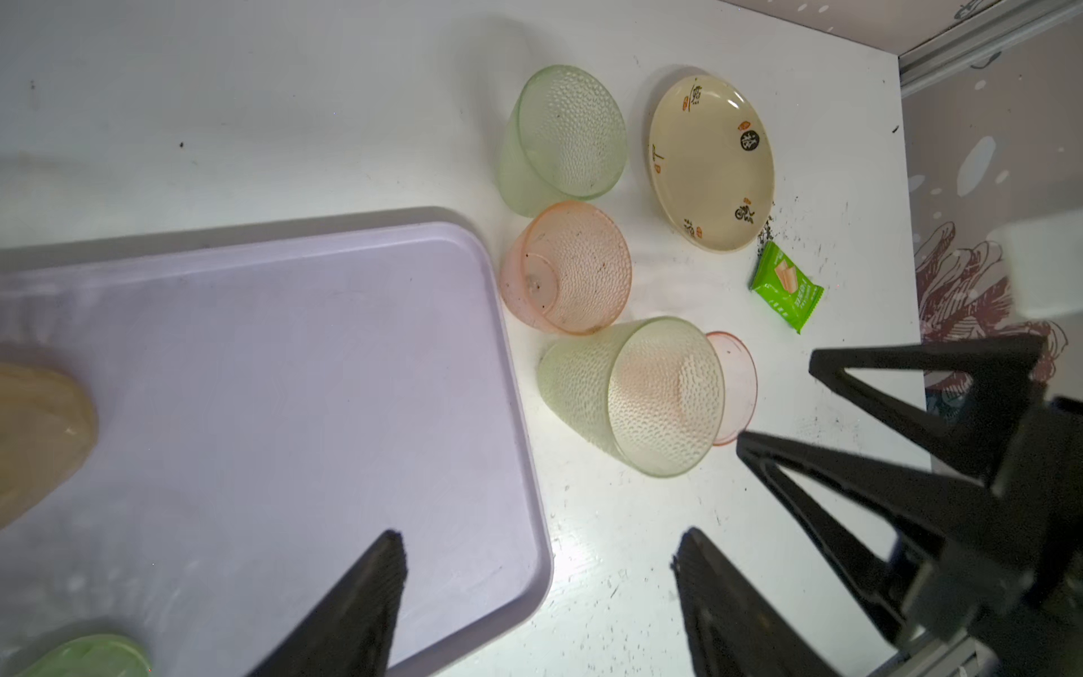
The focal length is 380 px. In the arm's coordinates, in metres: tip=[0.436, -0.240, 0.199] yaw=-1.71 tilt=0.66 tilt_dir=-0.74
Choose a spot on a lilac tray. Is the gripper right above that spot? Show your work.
Lilac tray: at (294, 351)
Going straight down, the gripper lands at: (429, 427)
Gap right in the picture ≈ -0.079 m
Gap up in the picture ≈ 0.048 m
Picture right, in the arm's axes = (cos(yaw), sin(yaw)) = (cos(-1.71), sin(-1.71)) = (-0.139, -0.990)
Picture up, in the arm's axes = (-sin(yaw), cos(yaw)) = (0.990, -0.139)
Move = gap right × picture right + gap up × picture up = -0.079 × (-0.139, -0.990) + 0.048 × (0.990, -0.139) = (0.059, 0.072) m
Goal = tip + move = (0.436, -0.240) + (0.059, 0.072) = (0.495, -0.168) m
Distance to move = √(0.059² + 0.072²) = 0.093 m
Lined up (within 0.02 m)? 0.093 ≥ 0.02, so no
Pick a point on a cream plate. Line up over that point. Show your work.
Cream plate: at (709, 165)
Going straight down, the gripper lands at: (429, 427)
Gap right in the picture ≈ 0.255 m
Gap up in the picture ≈ 0.212 m
Picture right, in the arm's axes = (cos(yaw), sin(yaw)) = (cos(-1.71), sin(-1.71)) = (-0.139, -0.990)
Picture up, in the arm's axes = (-sin(yaw), cos(yaw)) = (0.990, -0.139)
Move = gap right × picture right + gap up × picture up = 0.255 × (-0.139, -0.990) + 0.212 × (0.990, -0.139) = (0.174, -0.282) m
Goal = tip + move = (0.436, -0.240) + (0.174, -0.282) = (0.610, -0.522) m
Distance to move = √(0.174² + (-0.282)²) = 0.331 m
Already lined up (within 0.02 m)? 0.331 ≥ 0.02, so no
